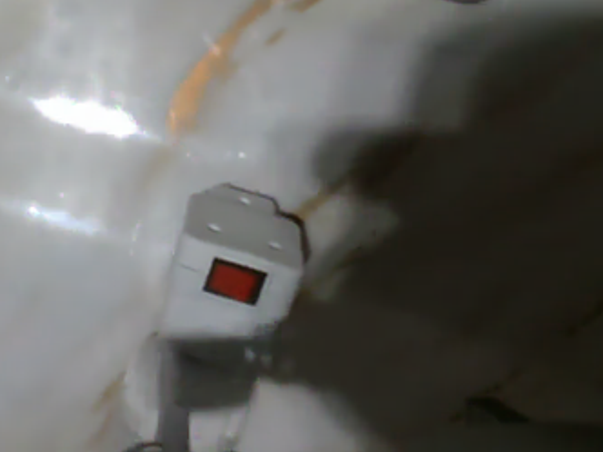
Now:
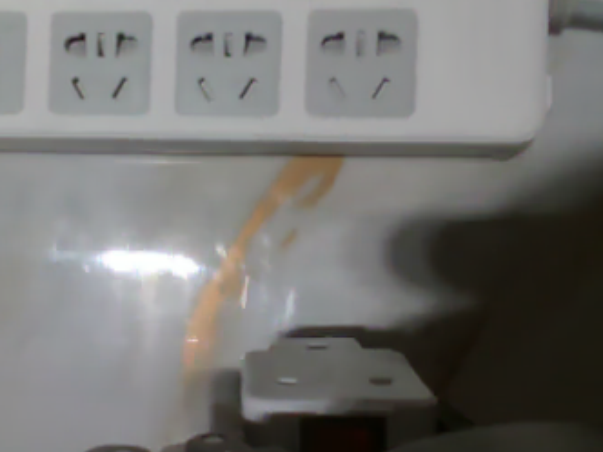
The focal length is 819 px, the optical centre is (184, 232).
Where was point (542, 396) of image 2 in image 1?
[448, 207]
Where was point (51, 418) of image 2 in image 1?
[42, 152]
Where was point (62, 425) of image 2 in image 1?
[50, 160]
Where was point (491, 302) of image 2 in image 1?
[427, 124]
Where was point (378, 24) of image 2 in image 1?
out of view
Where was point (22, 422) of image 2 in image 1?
[16, 150]
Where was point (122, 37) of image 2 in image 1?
out of view
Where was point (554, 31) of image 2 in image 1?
out of view
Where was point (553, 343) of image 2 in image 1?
[467, 167]
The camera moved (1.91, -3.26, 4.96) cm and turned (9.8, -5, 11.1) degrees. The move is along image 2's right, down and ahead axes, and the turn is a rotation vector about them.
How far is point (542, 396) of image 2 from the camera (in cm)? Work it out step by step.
Same point in image 1: (448, 207)
Lens distortion: small
Without the rotation = (448, 207) rotated by (-9.8, 5, -11.1) degrees = (534, 289)
Disparity in y = 289 − 396 = -107 px
Pixels from centre = 289 − 232 = 57 px
Depth = (focal length × move down − pixels from centre × move ahead) ÷ disparity = (819 × (-3.26) − 57 × 4.96) ÷ (-107) = (-2669.94 − 282.72) ÷ (-107) = -2952.66 ÷ (-107) = 27.6 cm
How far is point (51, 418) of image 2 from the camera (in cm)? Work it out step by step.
Same point in image 1: (42, 152)
Lens distortion: small
Without the rotation = (42, 152) rotated by (-9.8, 5, -11.1) degrees = (115, 313)
Disparity in y = 313 − 418 = -105 px
Pixels from centre = 313 − 232 = 81 px
Depth = (focal length × move down − pixels from centre × move ahead) ÷ disparity = (819 × (-3.26) − 81 × 4.96) ÷ (-105) = (-2669.94 − 401.76) ÷ (-105) = -3071.7 ÷ (-105) = 29.3 cm
